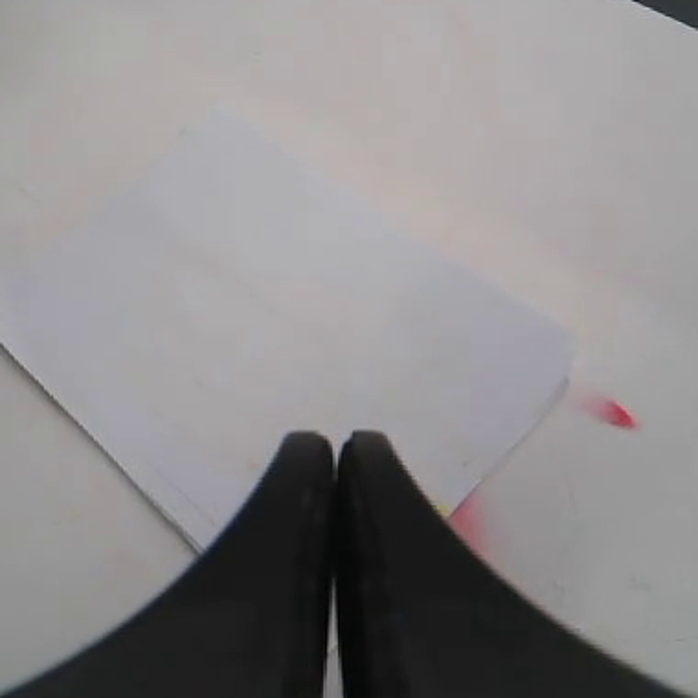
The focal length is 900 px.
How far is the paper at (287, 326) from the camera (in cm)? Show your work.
True size ~ 22.4 cm
Endpoints: (134, 480), (388, 227)
Apparent size = sqrt((388 - 134)**2 + (480 - 227)**2) = 359 px
Depth = focal length * true size / apparent size = 900 * 22.4 / 359 = 56.2 cm
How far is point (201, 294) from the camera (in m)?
0.575
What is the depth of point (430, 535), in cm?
8.9
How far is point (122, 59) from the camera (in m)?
0.712
